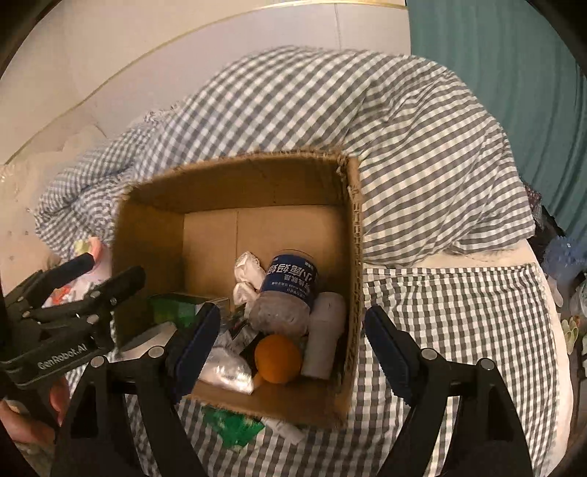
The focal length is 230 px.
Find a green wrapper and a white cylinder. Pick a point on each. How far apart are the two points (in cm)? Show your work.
Green wrapper: at (230, 425), depth ≈ 20.9 cm
White cylinder: at (326, 334), depth ≈ 22.2 cm
Gap across the image ≈ 17.4 cm
Depth gap = 22.2 - 20.9 = 1.3 cm
Distance = √(gap across the image² + depth gap²) = √(17.4² + 1.3²) = 17.4 cm
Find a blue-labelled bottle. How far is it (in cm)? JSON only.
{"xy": [289, 289], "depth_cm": 22.6}
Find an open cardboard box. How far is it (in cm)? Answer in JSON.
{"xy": [146, 228], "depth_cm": 26.0}
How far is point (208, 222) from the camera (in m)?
0.337
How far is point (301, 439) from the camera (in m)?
0.204
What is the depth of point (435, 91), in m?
0.245
